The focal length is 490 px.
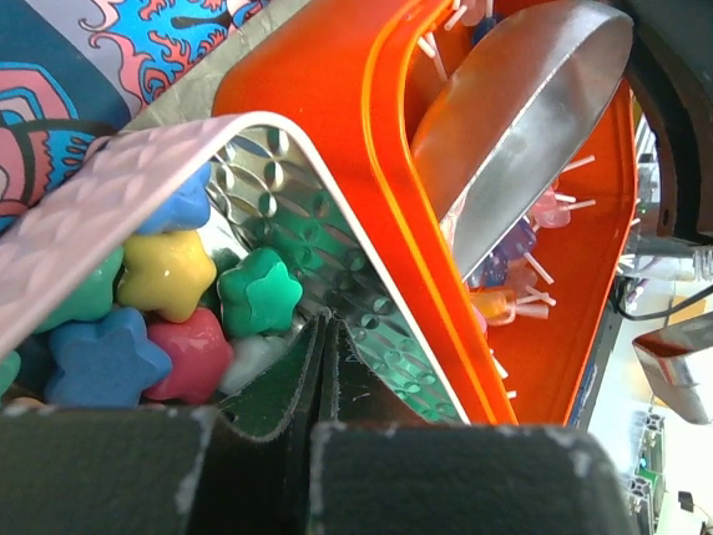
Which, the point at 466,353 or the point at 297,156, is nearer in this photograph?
the point at 297,156

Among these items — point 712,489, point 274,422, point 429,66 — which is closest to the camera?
point 274,422

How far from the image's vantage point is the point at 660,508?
98.3cm

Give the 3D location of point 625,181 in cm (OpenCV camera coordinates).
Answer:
(14.8, -4.7, 26.9)

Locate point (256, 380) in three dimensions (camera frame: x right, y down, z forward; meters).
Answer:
(-0.019, 0.022, 0.094)

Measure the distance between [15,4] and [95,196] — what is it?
0.151 ft

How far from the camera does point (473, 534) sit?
1.14 inches

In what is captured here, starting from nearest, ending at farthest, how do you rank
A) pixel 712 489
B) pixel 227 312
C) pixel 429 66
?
pixel 227 312 < pixel 429 66 < pixel 712 489

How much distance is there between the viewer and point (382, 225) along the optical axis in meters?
0.111

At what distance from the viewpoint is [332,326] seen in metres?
0.134

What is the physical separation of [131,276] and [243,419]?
0.050 metres

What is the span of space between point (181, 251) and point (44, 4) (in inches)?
2.15

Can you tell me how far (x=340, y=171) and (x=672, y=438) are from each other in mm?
1089

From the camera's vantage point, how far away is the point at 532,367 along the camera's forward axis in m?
0.232

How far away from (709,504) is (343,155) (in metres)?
1.414

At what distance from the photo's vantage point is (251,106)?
0.117 metres

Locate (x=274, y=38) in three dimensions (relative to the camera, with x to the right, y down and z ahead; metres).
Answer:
(-0.022, -0.063, 0.133)

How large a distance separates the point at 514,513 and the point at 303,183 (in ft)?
0.262

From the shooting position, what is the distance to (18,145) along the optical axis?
0.088 meters

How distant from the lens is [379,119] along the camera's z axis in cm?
10.2

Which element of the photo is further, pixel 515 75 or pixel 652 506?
pixel 652 506

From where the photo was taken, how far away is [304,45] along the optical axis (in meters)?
0.119

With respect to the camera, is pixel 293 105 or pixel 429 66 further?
pixel 429 66
